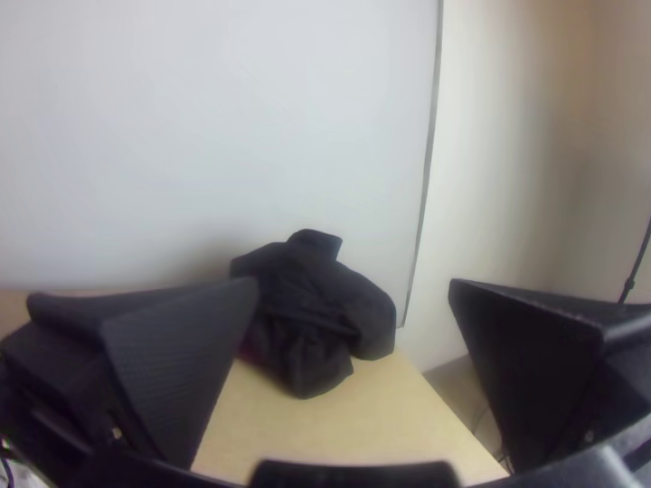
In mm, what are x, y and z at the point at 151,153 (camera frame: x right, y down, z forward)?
(-374, -179, 565)

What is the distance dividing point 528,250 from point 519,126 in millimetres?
593

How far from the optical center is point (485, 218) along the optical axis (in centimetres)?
96.3

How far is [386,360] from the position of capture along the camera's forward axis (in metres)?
0.44

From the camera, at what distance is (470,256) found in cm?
101.8

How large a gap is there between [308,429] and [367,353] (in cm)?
13.9

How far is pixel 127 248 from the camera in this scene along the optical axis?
0.63 meters

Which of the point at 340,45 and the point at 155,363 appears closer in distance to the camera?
the point at 155,363

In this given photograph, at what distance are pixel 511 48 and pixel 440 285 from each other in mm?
840

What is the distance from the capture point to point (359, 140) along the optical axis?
0.70 m

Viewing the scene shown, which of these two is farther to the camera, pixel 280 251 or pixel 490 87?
pixel 490 87

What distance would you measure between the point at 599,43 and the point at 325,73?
4.440 feet

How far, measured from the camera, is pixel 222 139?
60.5 cm

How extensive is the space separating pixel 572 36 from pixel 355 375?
1.42m

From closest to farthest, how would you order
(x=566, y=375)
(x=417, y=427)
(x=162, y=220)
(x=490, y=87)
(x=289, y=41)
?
(x=566, y=375), (x=417, y=427), (x=289, y=41), (x=162, y=220), (x=490, y=87)

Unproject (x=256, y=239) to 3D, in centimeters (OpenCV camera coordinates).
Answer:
(-16.6, -0.8, 73.4)

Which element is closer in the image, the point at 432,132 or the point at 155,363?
the point at 155,363

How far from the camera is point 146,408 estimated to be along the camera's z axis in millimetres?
52

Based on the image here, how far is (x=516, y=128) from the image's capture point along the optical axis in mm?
840

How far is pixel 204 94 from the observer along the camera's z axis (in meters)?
0.55

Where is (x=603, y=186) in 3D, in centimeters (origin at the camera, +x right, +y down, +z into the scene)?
(117.5, -20.6, 90.9)

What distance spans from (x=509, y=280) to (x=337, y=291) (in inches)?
43.50

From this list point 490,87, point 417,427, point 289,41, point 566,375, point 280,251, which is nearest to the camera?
point 566,375
